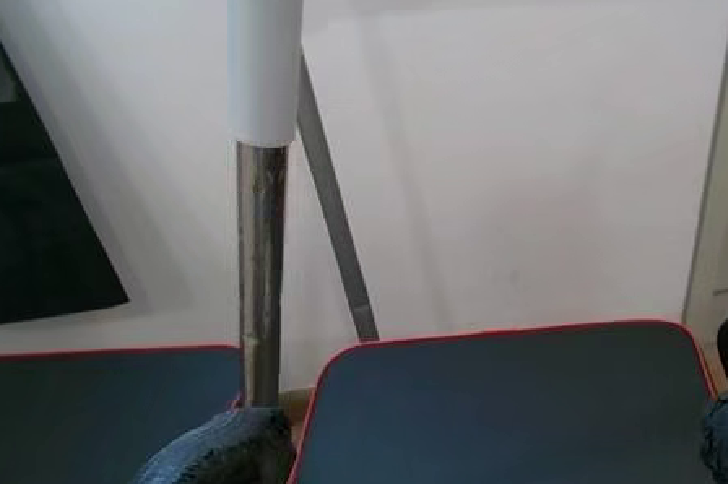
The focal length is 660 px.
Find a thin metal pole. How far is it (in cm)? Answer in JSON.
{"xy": [260, 164], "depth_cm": 20.9}
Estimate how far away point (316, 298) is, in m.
0.929
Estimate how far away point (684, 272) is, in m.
0.973
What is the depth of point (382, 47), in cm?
68.6
